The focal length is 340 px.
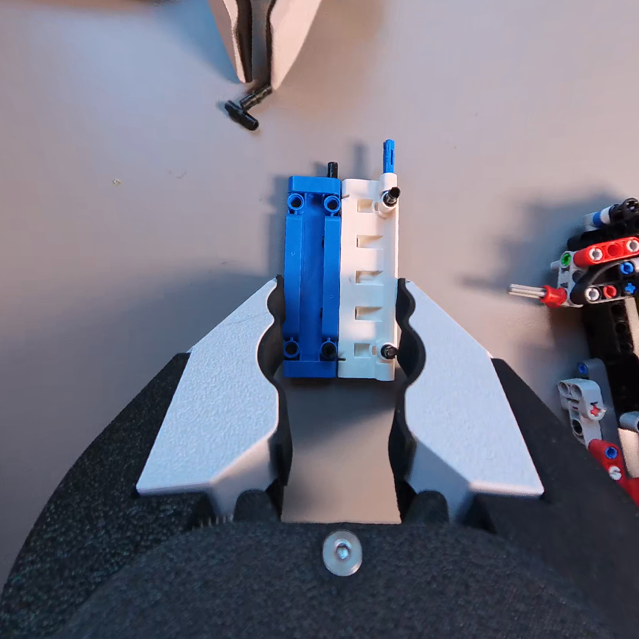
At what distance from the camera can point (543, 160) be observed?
156 mm

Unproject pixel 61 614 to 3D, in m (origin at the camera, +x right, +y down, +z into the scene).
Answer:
(-0.035, 0.040, 0.050)

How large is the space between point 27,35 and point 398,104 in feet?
0.569

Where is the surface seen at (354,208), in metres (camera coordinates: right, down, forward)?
(0.016, -0.050, 0.151)

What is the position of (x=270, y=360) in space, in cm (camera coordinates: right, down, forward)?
(-1.4, 1.2, 10.1)

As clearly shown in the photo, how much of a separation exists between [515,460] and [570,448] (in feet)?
0.042

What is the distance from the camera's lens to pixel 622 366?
5.42 inches

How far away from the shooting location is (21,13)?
0.540 feet

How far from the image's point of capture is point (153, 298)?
0.517ft

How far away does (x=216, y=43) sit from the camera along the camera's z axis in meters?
0.163

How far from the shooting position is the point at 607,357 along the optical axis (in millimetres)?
140

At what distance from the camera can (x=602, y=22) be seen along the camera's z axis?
159 mm

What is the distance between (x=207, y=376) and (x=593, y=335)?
160mm

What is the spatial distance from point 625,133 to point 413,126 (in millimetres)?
106

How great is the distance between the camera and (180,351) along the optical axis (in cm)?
15.6

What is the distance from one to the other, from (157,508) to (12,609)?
1.9 centimetres

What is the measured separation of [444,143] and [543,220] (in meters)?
0.061

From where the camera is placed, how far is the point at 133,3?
0.164 meters
